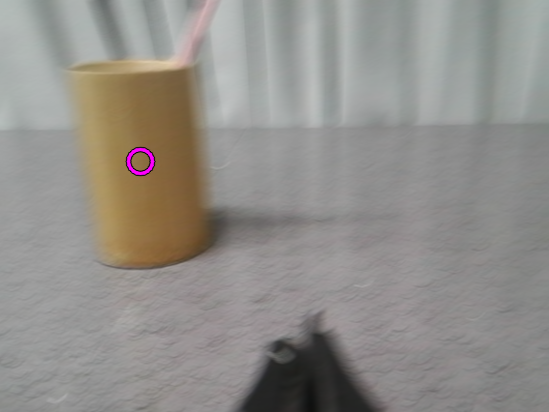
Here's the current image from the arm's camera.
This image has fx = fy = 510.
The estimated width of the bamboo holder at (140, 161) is 7.7 centimeters.
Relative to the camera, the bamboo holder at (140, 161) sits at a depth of 32.5 centimeters.
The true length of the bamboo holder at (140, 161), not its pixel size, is 15.1 centimeters.
